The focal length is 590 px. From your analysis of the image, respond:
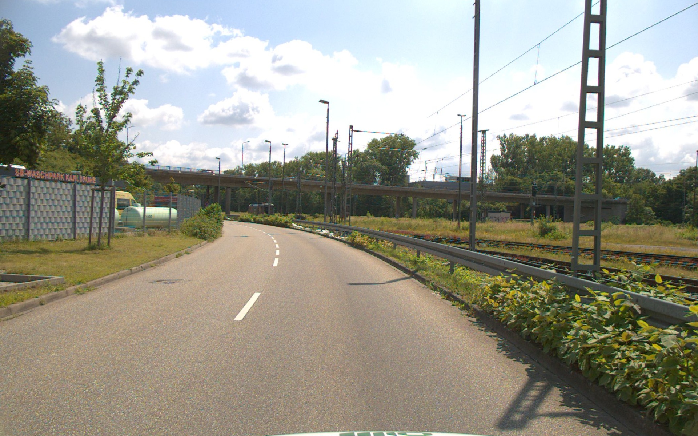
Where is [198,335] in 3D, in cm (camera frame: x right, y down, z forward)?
(-201, 148, 754)

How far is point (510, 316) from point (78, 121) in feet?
56.5

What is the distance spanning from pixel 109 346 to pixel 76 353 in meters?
0.38

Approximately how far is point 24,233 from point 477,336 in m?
17.7

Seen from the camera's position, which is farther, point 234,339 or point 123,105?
point 123,105

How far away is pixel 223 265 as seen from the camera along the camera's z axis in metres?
17.0

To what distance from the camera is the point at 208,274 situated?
14.7 metres

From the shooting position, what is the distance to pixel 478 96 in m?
18.9

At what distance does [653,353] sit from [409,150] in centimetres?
3784

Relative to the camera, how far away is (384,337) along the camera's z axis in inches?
289

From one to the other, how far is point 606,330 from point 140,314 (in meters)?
6.69

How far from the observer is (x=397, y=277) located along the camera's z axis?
1441cm

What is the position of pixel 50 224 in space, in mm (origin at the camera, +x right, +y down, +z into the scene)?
(-10954, 341, 21146)

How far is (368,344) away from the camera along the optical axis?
6.94m

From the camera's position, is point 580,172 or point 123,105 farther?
point 123,105

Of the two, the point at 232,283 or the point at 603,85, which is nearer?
the point at 603,85

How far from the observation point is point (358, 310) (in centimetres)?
943

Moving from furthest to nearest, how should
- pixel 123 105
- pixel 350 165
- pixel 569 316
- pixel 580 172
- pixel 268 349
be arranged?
pixel 350 165
pixel 123 105
pixel 580 172
pixel 268 349
pixel 569 316

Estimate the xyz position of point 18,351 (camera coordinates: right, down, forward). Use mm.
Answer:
(-3758, 1460, 6556)

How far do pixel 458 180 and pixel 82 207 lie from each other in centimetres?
4882

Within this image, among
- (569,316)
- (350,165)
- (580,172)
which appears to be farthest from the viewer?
(350,165)

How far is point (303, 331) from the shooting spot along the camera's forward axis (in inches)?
301

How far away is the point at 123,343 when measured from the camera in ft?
23.0
